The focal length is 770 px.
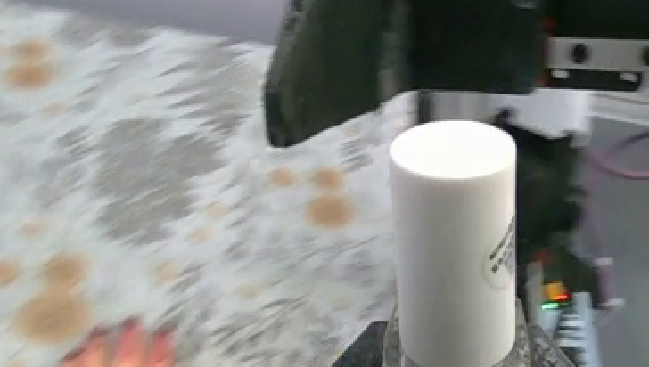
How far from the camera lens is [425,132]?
96 mm

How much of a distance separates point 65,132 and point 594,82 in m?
0.559

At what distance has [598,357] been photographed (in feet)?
1.813

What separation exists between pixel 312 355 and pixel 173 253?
0.137 m

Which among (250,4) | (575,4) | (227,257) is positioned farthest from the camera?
(250,4)

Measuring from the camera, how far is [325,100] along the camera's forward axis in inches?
7.05

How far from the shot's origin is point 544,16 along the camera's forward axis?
0.209m

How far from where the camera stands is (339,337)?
21.80 inches

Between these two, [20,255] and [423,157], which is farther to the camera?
[20,255]

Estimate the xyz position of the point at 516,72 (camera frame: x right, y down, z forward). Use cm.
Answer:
(5.4, -3.2, 21.4)

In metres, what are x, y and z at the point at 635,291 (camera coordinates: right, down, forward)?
(0.260, 0.090, 0.607)

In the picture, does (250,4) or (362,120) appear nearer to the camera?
(362,120)

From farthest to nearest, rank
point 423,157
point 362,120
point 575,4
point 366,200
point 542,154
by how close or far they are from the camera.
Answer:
point 362,120 > point 366,200 > point 542,154 > point 575,4 > point 423,157

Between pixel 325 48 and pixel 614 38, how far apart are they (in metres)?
0.087

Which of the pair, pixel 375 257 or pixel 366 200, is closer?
pixel 375 257

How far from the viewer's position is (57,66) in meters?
0.761

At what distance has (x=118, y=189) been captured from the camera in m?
0.649

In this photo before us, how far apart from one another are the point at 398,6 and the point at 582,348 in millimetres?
422

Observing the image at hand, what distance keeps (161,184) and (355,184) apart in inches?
6.26

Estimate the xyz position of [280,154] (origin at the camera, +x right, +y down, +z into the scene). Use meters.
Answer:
(-0.035, -0.025, 0.698)

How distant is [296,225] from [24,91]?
277 millimetres

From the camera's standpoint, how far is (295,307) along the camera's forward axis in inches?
22.52

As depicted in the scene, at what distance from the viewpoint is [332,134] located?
0.727 metres
